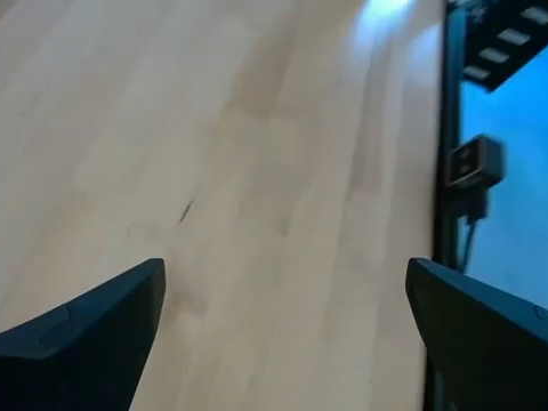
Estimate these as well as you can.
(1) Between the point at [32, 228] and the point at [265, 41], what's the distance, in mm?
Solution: ~311 millimeters.
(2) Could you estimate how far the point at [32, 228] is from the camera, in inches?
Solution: ~10.8 inches.
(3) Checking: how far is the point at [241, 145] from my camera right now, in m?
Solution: ~0.357 meters.
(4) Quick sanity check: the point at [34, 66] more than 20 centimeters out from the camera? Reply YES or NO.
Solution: YES.
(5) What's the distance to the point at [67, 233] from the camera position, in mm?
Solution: ~281 millimeters.
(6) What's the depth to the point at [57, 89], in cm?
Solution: ~32.9 centimeters.
